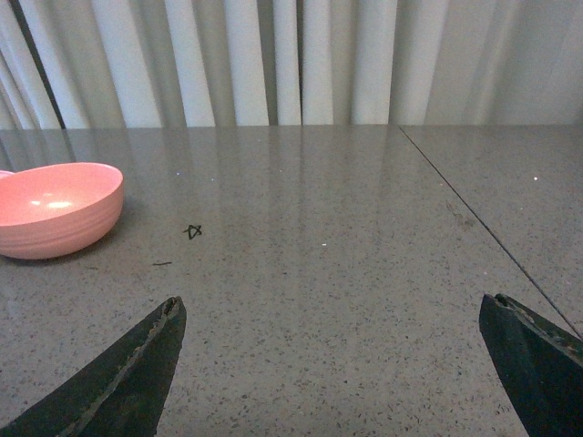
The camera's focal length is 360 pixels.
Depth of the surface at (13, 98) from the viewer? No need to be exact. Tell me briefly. The range from the camera to the surface at (13, 98) is 70 centimeters.
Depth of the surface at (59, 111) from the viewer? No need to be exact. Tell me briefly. The range from the camera to the surface at (59, 111) is 73 centimeters.
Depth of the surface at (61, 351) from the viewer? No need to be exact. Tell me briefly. The range from the camera to the surface at (61, 351) is 24 centimeters.
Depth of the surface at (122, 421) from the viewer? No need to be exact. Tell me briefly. The range from the camera to the surface at (122, 421) is 7 centimeters.
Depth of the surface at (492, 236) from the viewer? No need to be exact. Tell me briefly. The range from the camera to the surface at (492, 236) is 37 centimeters.
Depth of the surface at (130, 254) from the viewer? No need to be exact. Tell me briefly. The range from the camera to the surface at (130, 254) is 34 centimeters.
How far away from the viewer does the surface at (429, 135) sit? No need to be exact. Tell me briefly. The estimated depth of the surface at (429, 135) from the camera is 65 centimeters.
